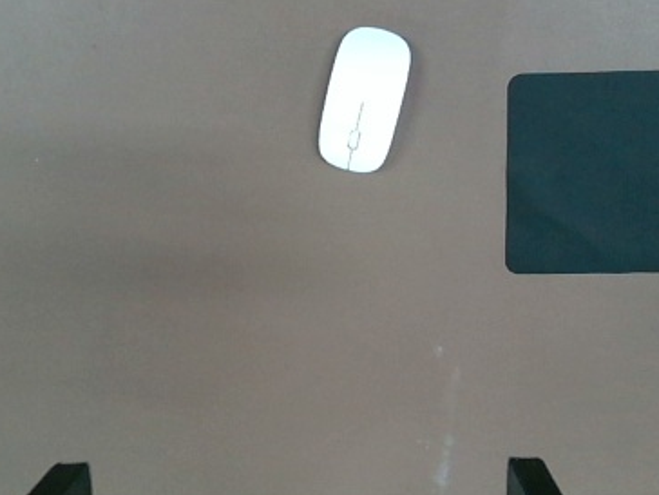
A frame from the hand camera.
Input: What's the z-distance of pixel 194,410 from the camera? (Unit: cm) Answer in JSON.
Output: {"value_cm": 64.7}
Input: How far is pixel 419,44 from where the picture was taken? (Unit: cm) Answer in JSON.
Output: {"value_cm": 53.9}
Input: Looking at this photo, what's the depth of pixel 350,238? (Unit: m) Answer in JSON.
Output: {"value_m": 0.588}
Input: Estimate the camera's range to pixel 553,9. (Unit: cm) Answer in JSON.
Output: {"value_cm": 52.2}
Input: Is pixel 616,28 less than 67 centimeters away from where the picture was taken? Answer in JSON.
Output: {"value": true}
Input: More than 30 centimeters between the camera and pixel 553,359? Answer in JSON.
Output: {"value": true}
